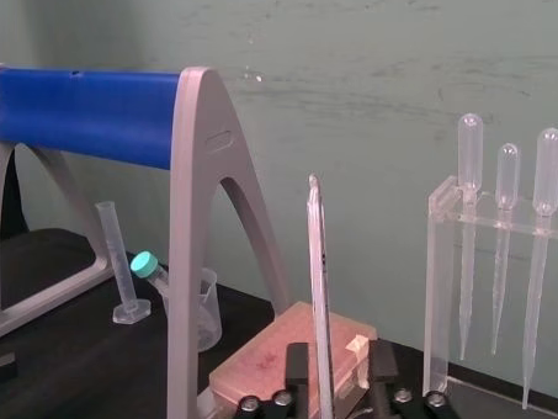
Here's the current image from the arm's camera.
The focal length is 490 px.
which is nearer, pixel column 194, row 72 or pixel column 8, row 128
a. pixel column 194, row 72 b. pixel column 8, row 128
a
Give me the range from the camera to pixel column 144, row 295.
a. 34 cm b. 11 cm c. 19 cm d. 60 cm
d
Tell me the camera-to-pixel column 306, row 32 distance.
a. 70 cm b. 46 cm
a
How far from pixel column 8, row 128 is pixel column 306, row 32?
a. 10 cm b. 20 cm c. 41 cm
c
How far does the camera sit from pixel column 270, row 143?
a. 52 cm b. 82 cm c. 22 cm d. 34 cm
b
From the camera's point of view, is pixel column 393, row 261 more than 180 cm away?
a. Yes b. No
b
